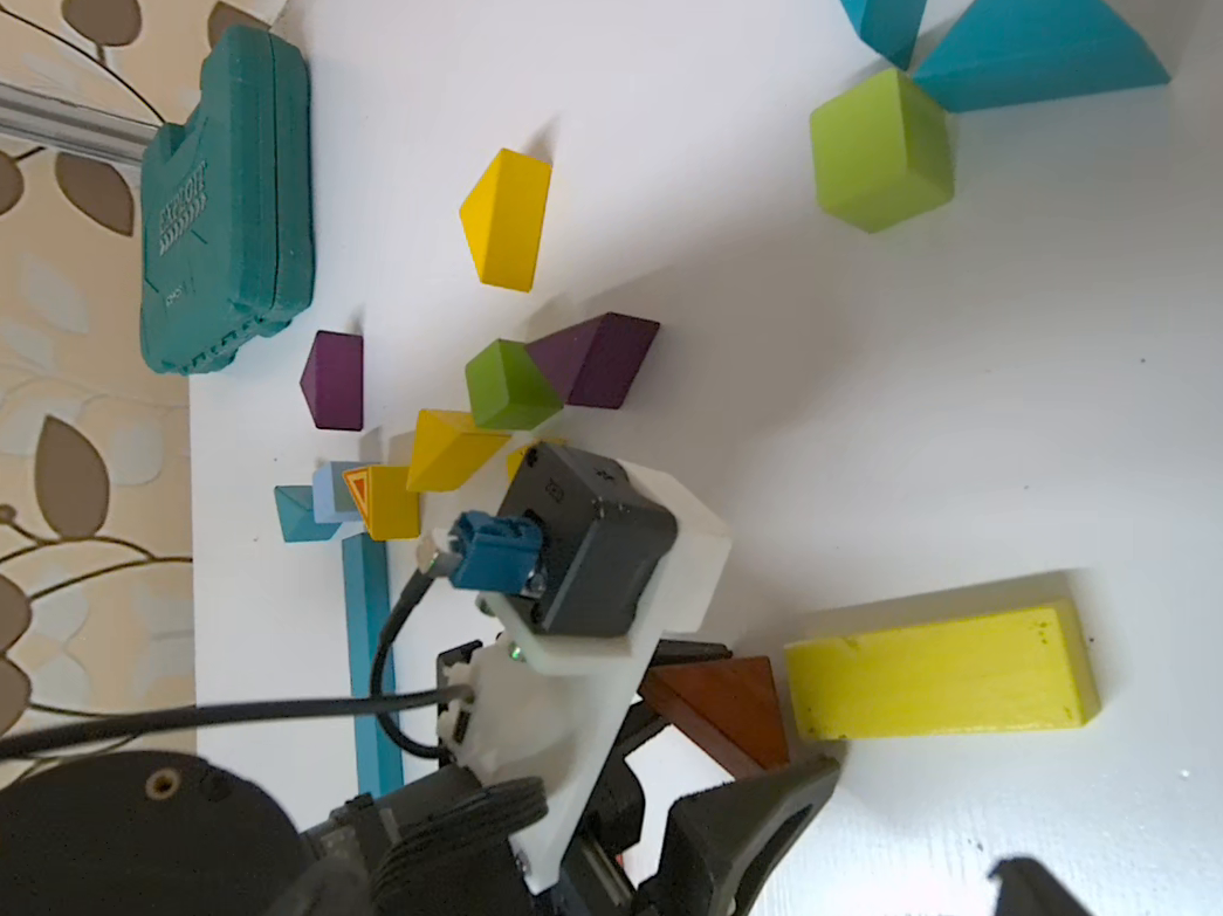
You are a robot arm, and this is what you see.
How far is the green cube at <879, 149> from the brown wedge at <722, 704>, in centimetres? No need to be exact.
17 cm.
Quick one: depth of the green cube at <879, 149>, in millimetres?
221 mm.
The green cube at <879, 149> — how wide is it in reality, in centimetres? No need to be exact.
4 cm.
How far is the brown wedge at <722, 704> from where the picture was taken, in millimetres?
261 mm.
